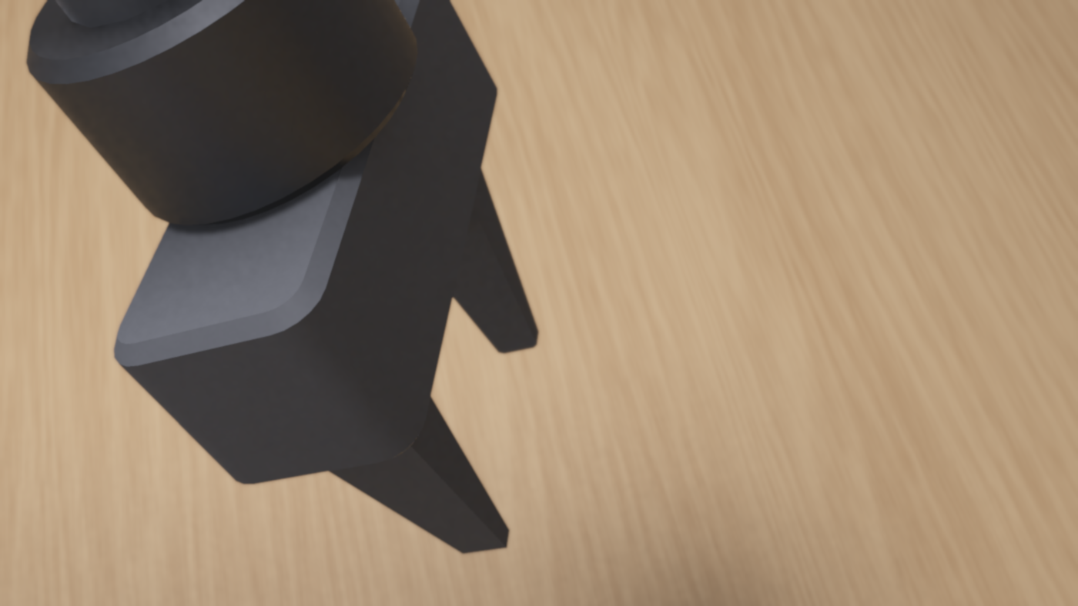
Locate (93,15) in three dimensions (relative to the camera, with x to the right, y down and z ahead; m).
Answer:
(-0.079, -0.051, 0.208)

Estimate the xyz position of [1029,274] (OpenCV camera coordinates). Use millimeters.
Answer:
(260, -15, 621)

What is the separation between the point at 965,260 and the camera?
62.7cm

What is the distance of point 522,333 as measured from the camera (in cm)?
33.4

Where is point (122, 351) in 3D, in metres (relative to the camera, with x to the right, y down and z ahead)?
(-0.076, 0.009, 0.214)

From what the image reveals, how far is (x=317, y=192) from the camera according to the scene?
0.728 feet

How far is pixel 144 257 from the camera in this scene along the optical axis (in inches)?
25.30

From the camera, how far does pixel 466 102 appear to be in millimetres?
280

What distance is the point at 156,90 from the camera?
0.663 ft

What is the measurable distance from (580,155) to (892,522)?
264mm

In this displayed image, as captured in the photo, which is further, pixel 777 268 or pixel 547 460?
pixel 777 268

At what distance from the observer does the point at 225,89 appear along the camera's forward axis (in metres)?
0.20

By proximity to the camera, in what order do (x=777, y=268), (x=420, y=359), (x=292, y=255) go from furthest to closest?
(x=777, y=268) > (x=420, y=359) > (x=292, y=255)

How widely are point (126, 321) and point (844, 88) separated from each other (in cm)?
55.5

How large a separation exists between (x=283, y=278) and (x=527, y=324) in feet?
0.43

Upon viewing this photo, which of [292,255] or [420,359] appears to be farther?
[420,359]

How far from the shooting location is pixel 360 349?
212 mm

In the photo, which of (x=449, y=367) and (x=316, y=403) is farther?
(x=449, y=367)

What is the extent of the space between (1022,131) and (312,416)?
568 millimetres

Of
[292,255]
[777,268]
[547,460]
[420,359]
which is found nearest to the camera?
[292,255]

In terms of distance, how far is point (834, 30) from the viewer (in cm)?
71.7

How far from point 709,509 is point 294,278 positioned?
38.7 cm

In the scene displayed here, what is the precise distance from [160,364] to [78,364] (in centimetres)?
43.3
